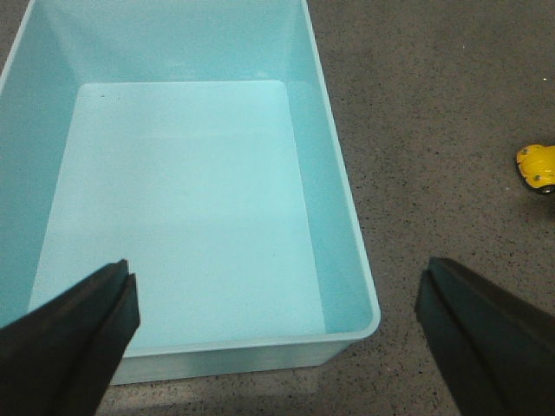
Question: please estimate depth for pixel [63, 245]
Report lengths in centimetres.
Answer: Depth: 34.3 centimetres.

Question: What's the distance from my viewpoint to pixel [238, 210] (centimetres)?
Answer: The depth is 37.3 centimetres.

Question: Tell me how far into the scene pixel [228, 48] sits, measured from the camera. Report lengths in centimetres.
Answer: It's 42.9 centimetres away.

Question: How far is it from pixel [128, 312] over to pixel [228, 48] (centimetres)?
Answer: Somewhere around 37.0 centimetres.

